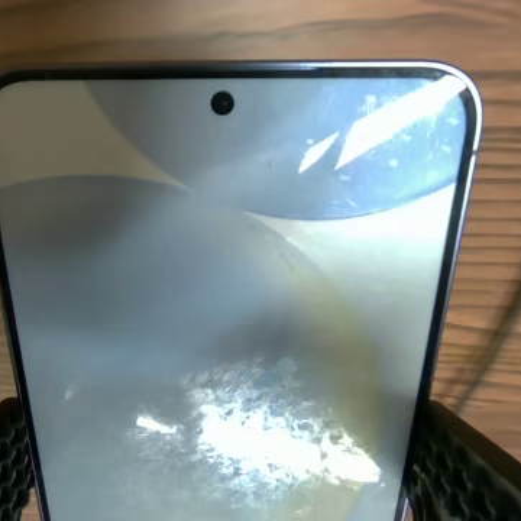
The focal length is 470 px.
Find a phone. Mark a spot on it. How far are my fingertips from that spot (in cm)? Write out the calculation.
Where the fingertips would meet: at (203, 427), depth: about 9.5 cm
Phone: at (227, 197), depth: about 7.4 cm
Forward = object depth - fingertip depth = 7.4 - 9.5 = -2.1 cm
Right of the fingertips: about 0.4 cm
Down from the fingertips: about -4.4 cm
Total distance = sqrt(forward^2 + right^2 + down^2) = sqrt((-2.1)^2 + 0.4^2 + (-4.4)^2) = 4.9 cm
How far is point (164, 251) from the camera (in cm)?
7.7
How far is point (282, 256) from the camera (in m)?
0.077
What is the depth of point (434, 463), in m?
0.084
